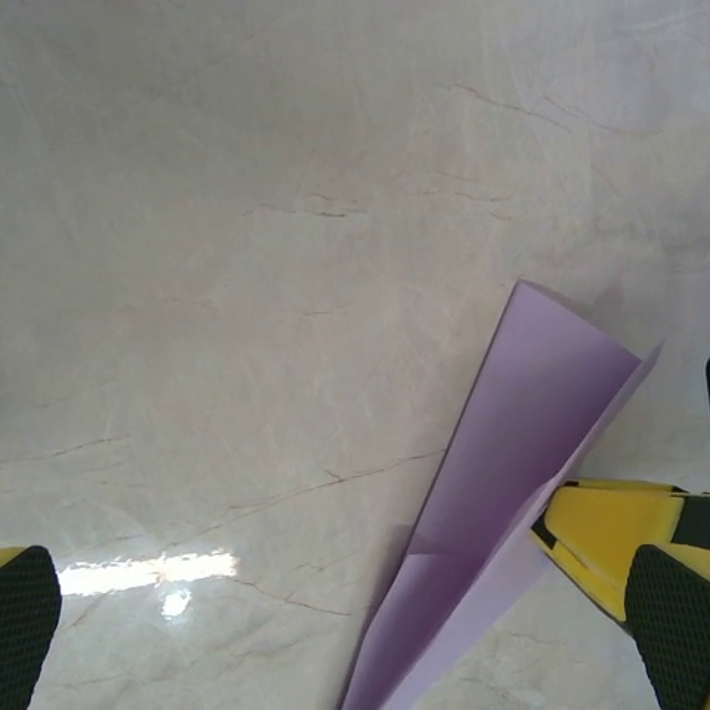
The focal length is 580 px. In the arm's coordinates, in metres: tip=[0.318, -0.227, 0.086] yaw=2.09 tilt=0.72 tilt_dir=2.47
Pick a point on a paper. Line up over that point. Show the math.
Paper: pixel (555, 380)
Where the gripper would land: (166, 456)
Gap right in the image ≈ 0.164 m
Gap up in the image ≈ -0.006 m (measured parallel to the ground, though from here the point appears above the landing spot)
Image right, in the arm's axes = (cos(yaw), sin(yaw)) = (cos(2.09), sin(2.09)) = (-0.496, 0.868)
Image up, in the arm's axes = (-sin(yaw), cos(yaw)) = (-0.868, -0.496)
Move = gap right * image right + gap up * image up = 0.164 * (-0.496, 0.868) + (-0.006) * (-0.868, -0.496) = (-0.076, 0.145) m
Goal = tip + move = (0.318, -0.227) + (-0.076, 0.145) = (0.242, -0.082) m
Distance to move = sqrt((-0.076)^2 + 0.145^2) = 0.164 m
Already lined up (within 0.02 m)? 0.164 >= 0.02, so no
